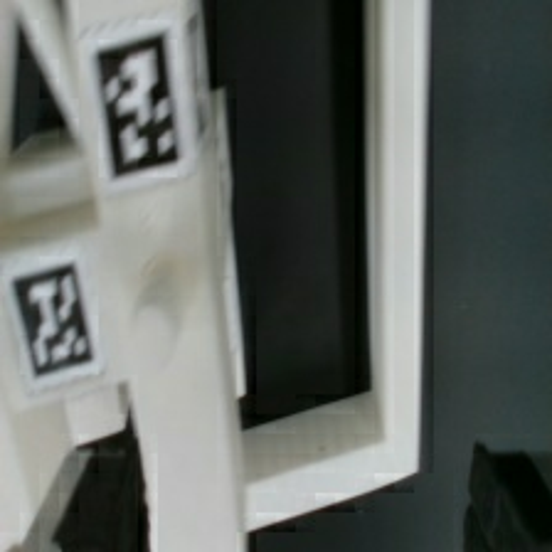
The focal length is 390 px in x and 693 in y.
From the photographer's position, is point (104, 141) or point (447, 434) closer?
point (104, 141)

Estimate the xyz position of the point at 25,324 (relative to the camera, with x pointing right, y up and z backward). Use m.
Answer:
(-0.079, -0.009, -0.121)

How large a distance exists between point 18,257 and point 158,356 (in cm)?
4.7

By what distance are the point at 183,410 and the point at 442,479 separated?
22.3 centimetres

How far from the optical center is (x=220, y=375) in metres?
0.13

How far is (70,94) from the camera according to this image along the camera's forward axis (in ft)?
0.40

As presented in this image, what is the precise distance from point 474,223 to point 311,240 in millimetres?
99

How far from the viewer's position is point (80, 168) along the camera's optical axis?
11.9cm

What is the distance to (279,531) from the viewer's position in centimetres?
28.1

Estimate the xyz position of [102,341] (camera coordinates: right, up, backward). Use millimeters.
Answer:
(-56, -12, -123)

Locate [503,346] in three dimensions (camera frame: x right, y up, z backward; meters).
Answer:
(0.149, -0.028, -0.261)

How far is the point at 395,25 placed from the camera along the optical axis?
0.18 m

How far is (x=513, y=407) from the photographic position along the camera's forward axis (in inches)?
10.75

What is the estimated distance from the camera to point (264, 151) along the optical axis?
21.5 cm

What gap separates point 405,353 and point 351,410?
0.05m

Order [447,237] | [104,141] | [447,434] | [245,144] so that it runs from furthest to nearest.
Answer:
1. [447,434]
2. [447,237]
3. [245,144]
4. [104,141]

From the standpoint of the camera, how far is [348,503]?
11.05 inches

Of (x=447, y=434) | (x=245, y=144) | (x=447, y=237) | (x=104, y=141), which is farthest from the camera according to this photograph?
(x=447, y=434)

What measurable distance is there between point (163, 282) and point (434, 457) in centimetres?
22.9

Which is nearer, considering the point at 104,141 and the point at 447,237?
the point at 104,141

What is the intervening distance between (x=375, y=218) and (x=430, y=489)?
0.458 ft

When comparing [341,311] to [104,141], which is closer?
[104,141]

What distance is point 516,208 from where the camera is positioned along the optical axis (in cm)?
23.7
